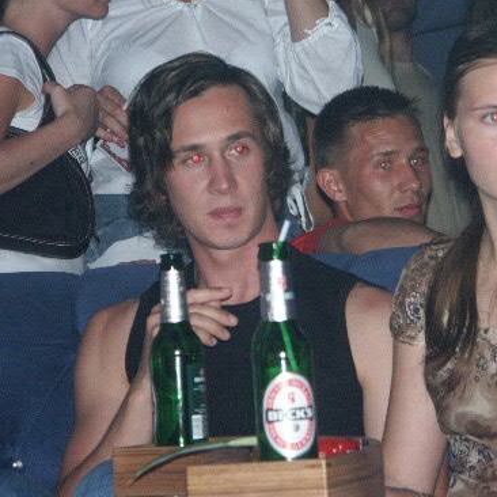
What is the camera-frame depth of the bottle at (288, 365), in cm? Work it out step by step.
Edges: (274, 241), (288, 461)
True size across the view ≈ 22.0 cm
Size in the image = √((288 − 274)² + (461 − 241)²) = 220 px
Focal length ≈ 3550 px
Depth = focal length × true size ÷ size in the image = 3550 × 22.0 ÷ 220 = 355.0 cm
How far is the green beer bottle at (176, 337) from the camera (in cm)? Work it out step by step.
Edges: (174, 253), (181, 446)
True size across the view ≈ 22.2 cm
Size in the image = √((181 − 174)² + (446 − 253)²) = 193 px
Depth = focal length × true size ÷ size in the image = 3550 × 22.2 ÷ 193 = 408.3 cm
